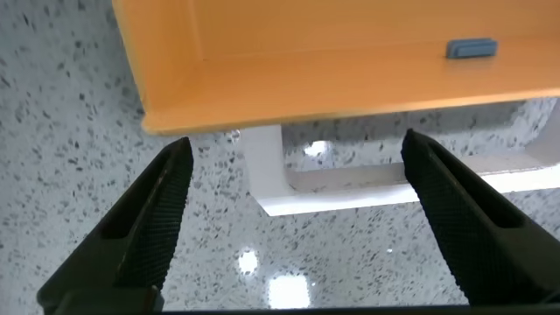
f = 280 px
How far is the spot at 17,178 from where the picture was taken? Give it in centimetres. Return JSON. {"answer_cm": 14.4}
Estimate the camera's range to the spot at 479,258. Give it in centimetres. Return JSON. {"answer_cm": 7.1}
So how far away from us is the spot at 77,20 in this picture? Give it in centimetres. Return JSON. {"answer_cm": 11.2}
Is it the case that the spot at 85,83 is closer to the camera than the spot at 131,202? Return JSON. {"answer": false}
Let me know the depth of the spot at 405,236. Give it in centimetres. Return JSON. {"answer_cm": 18.7}
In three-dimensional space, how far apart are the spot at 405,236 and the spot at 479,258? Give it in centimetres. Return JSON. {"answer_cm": 12.5}
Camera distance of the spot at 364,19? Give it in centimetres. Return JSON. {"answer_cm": 11.9}
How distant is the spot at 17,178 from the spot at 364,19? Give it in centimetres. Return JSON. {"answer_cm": 18.6}
